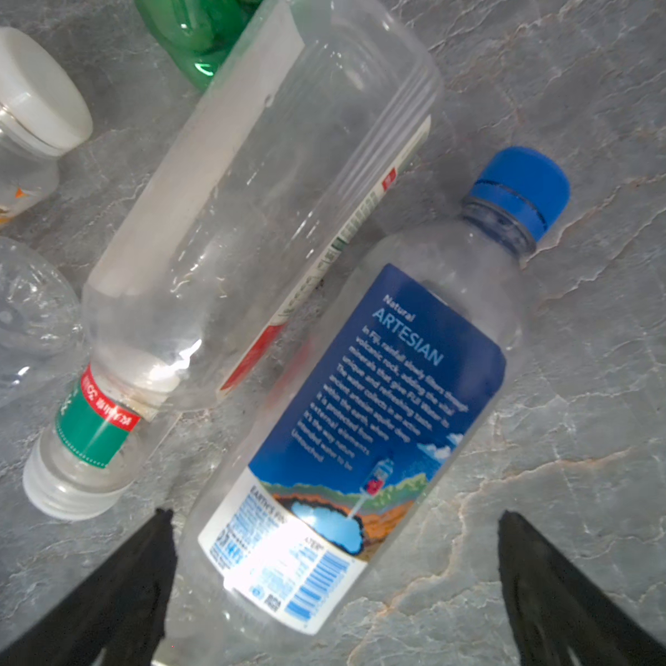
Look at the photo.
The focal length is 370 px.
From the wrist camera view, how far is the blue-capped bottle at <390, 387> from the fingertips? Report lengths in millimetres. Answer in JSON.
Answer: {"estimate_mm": 40}
